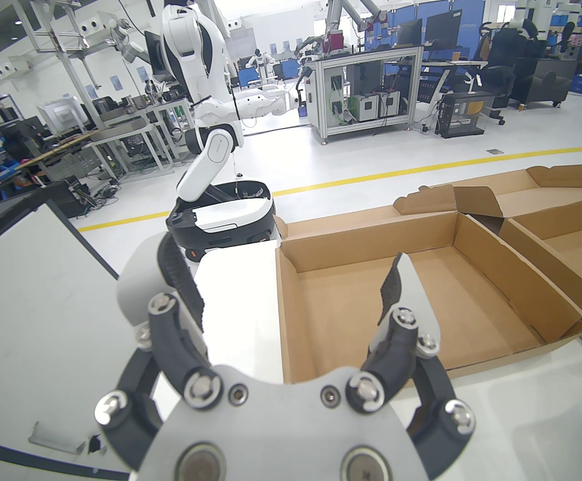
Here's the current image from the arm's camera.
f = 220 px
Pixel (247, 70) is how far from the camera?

Its depth is about 4.37 m.

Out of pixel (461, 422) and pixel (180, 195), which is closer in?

Pixel (461, 422) sits closer.

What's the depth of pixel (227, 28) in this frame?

Approximately 4.06 m.

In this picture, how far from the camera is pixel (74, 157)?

Close to 3.17 m.

